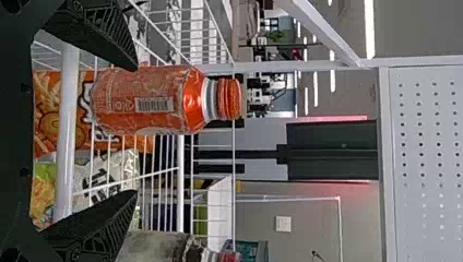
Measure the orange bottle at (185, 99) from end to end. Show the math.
True size ≈ 13.1 cm
Opposite edges: (92, 102), (240, 98)
Size in pixels = sqrt((240 - 92)^2 + (102 - 98)^2) = 148 px
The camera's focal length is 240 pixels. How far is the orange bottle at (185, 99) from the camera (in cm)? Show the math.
Depth = focal length * true size / size in pixels = 240 * 13.1 / 148 = 21.2 cm
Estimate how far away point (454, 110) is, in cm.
36.6
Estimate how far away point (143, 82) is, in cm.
20.3
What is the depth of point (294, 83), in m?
7.821
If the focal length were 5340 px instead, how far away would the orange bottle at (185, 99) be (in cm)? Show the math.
Depth = focal length * true size / size in pixels = 5340 * 13.1 / 148 = 472.7 cm
